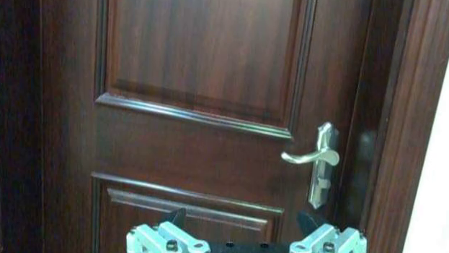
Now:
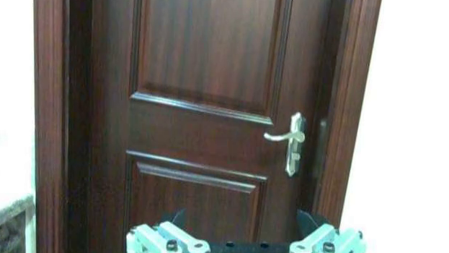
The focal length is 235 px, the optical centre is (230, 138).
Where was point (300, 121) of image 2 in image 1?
[331, 134]
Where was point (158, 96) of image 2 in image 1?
[135, 99]
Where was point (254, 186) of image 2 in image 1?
[266, 222]
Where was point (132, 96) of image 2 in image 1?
[98, 99]
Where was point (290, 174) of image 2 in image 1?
[316, 207]
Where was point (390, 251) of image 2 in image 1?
out of view
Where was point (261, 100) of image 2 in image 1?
[276, 106]
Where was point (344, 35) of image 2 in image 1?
[407, 10]
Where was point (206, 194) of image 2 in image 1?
[201, 231]
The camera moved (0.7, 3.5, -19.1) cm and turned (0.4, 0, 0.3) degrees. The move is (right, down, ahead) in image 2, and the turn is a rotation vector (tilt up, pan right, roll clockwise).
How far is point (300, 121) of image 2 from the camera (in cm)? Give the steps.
Same point in image 1: (331, 134)
Lens distortion: small
With the camera's turn undone = (331, 134) rotated by (-0.4, 0, -0.3) degrees = (331, 135)
Shift in x = 331 - 300 = 31 px
Pixels from centre = 331 - 230 = 101 px
Depth = (focal length · move right - pixels from centre · move ahead) / shift = (235 · 0.7 - 101 · (-19.1)) / 31 = (164.5 - (-1929.1)) / 31 = 2093.6 / 31 = 67.5 cm
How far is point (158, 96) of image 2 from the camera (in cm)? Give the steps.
Same point in image 1: (135, 99)
Lens distortion: small, but non-square pixels can throw off triangulation
Depth ≈ 69.4 cm
